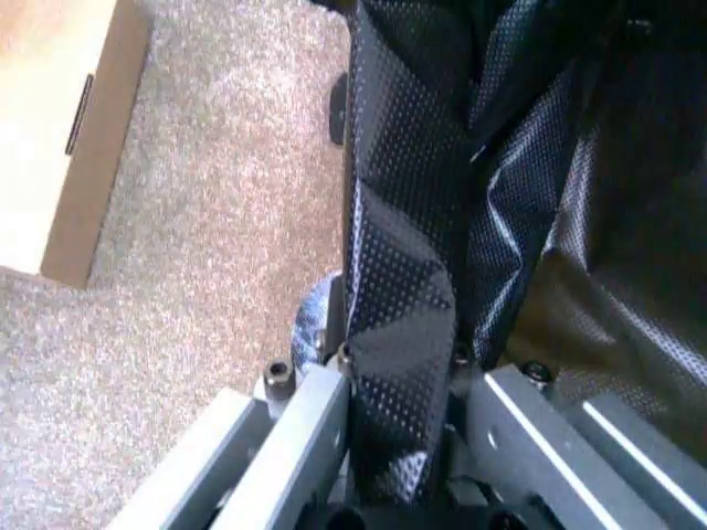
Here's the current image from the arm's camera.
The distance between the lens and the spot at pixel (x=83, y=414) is 27.5 cm.
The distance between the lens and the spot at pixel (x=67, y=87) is 25.4 cm.
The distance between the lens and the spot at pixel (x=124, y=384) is 28.4 cm.
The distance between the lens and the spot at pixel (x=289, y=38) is 35.8 cm.
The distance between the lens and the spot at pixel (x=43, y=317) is 27.8 cm.
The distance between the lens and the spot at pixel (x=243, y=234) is 32.3 cm.
